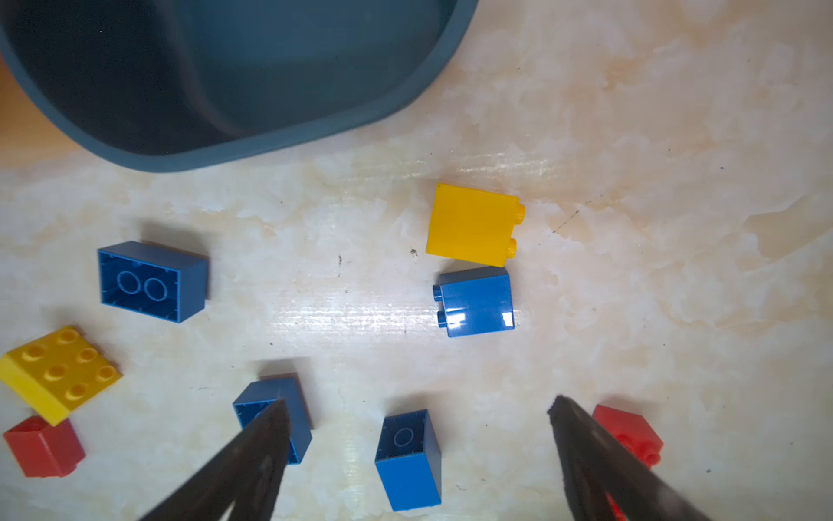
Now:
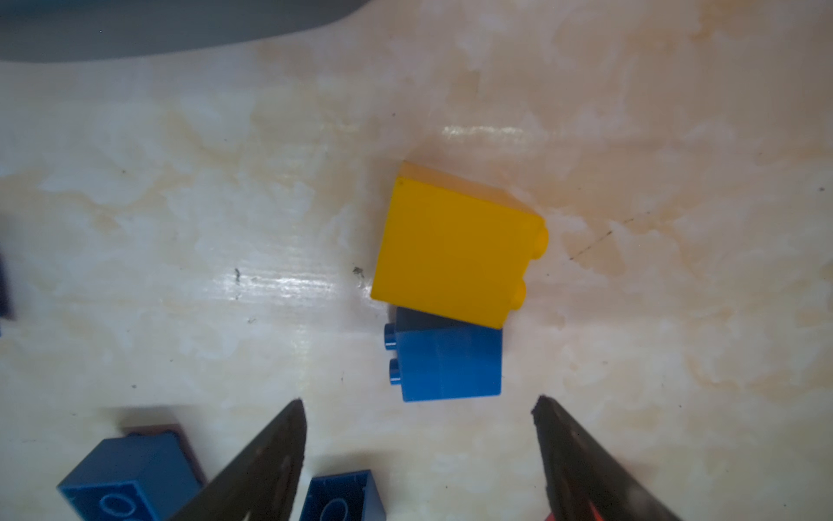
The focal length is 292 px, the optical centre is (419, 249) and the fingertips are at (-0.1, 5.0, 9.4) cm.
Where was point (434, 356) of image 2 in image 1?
[467, 300]
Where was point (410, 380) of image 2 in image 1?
[452, 321]
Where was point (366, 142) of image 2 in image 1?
[416, 171]
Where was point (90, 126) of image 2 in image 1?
[267, 179]
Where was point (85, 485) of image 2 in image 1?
[249, 402]
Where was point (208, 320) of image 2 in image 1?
[320, 292]
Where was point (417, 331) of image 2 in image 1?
[454, 283]
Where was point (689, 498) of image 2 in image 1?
[696, 435]
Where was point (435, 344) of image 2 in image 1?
[466, 291]
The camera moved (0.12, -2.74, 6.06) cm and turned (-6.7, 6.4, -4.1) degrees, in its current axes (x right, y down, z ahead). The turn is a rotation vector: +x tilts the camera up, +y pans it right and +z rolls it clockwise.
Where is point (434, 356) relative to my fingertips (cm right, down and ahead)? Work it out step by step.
Match in image 1: (467, 300)
Lens distortion: small
With the camera's turn undone = (467, 300) rotated by (6.7, -6.4, 4.1) degrees = (431, 267)
Parallax in y = 267 - 356 = -89 px
Pixels from centre = 267 - 249 = 18 px
Depth = (focal length * move down - pixels from centre * move ahead) / parallax = (292 * (-2.74) - 18 * 6.06) / (-89) = (-800.08 - 109.08) / (-89) = -909.16 / (-89) = 10.2 cm
Right of the camera ~ 0.5 cm
Down from the camera ~ 3.5 cm
Offset = (right, down, depth) - fingertips = (0.5, 3.5, 10.2) - (-0.1, 5.0, 9.4) = (0.6, -1.5, 0.8) cm
Would the fingertips close on that exact spot? maybe
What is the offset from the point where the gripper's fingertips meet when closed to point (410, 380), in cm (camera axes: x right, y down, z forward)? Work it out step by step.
Match in image 1: (452, 321)
Lens distortion: small
With the camera's turn undone = (452, 321) rotated by (6.7, -6.4, 4.1) degrees = (415, 286)
Parallax in y = 286 - 380 = -94 px
Pixels from centre = 286 - 249 = 37 px
Depth = (focal length * move down - pixels from centre * move ahead) / parallax = (292 * (-2.74) - 37 * 6.06) / (-94) = (-800.08 - 224.22) / (-94) = -1024.3 / (-94) = 10.9 cm
Right of the camera ~ -0.4 cm
Down from the camera ~ 4.6 cm
Offset = (right, down, depth) - fingertips = (-0.4, 4.6, 10.9) - (-0.1, 5.0, 9.4) = (-0.3, -0.4, 1.5) cm
Would the fingertips close on that exact spot? no
